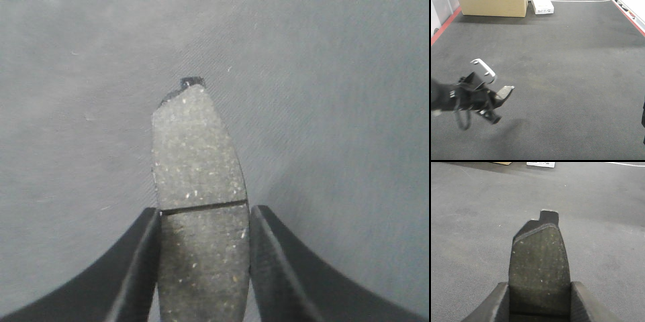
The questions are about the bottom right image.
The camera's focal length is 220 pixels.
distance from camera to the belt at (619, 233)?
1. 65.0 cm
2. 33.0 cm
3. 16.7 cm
1.
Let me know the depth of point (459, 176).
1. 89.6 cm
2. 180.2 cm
1.
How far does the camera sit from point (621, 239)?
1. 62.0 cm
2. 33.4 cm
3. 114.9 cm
1.
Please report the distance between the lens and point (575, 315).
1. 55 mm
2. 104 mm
2.
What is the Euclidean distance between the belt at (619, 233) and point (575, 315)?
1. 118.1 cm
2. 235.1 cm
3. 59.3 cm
3.
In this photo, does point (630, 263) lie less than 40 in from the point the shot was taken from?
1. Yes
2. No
1.
